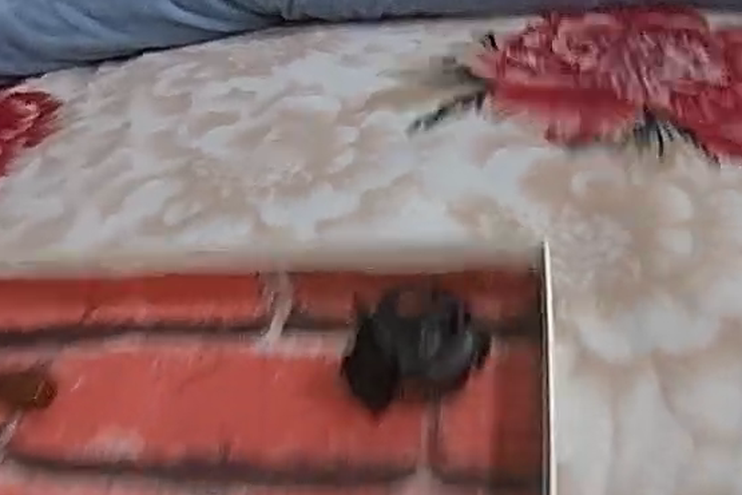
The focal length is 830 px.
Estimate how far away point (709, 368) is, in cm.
30.7
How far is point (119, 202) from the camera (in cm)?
45.5
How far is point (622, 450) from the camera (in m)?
0.289
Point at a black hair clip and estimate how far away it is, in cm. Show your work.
Location: (415, 344)
Endpoints: (342, 363), (477, 325)
Size in pixels = sqrt((477 - 342)^2 + (363 - 325)^2) = 140 px
Physical size: about 5.3 cm
Depth = focal length * physical size / size in pixels = 830 * 5.3 / 140 = 31.4 cm
